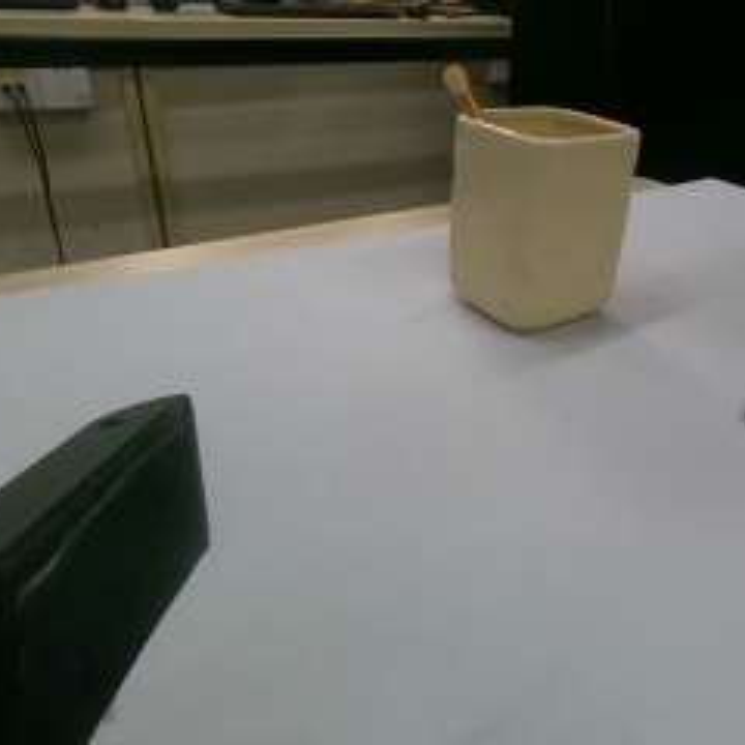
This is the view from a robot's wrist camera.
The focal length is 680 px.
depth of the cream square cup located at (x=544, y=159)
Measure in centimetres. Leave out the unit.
33.4
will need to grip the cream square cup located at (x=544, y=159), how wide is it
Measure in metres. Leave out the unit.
0.098
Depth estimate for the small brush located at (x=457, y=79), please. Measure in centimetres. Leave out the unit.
36.4
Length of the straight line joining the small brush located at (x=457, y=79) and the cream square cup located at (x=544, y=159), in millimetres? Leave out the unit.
75
